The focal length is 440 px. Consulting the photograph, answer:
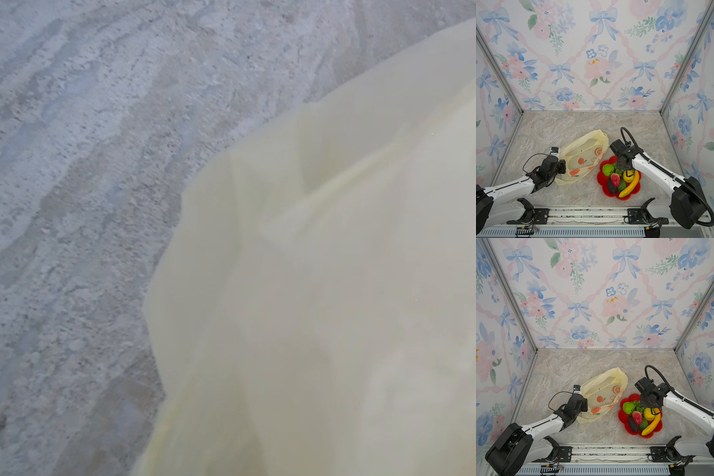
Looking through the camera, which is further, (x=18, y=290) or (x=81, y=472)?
(x=18, y=290)

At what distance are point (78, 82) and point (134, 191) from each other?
0.057m

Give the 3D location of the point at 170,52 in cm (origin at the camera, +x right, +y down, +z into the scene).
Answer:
(-2.7, -7.8, 22.6)

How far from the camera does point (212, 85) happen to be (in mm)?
218

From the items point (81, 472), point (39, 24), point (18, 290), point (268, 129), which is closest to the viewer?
point (81, 472)

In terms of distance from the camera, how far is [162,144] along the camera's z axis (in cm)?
20.1

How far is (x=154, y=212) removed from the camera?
185 millimetres

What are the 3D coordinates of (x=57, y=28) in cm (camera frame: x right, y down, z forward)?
(-7.3, -8.4, 23.0)

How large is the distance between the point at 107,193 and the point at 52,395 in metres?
0.072

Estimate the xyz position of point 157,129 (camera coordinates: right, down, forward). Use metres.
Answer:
(-0.030, -0.042, 0.205)

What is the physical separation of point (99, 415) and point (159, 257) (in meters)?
0.055

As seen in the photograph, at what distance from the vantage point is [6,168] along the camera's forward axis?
19.5 cm

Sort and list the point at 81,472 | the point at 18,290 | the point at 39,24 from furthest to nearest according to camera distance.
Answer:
the point at 39,24 > the point at 18,290 > the point at 81,472

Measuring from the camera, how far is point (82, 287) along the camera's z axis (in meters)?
0.171

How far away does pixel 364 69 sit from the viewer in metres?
0.226

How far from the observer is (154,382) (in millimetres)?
154

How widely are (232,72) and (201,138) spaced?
0.040 meters

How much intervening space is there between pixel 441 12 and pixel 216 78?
140mm

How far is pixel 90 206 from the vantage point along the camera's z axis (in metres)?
0.187

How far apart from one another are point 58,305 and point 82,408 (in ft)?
0.114

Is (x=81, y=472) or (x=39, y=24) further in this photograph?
(x=39, y=24)

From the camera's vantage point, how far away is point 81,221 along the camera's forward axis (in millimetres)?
184
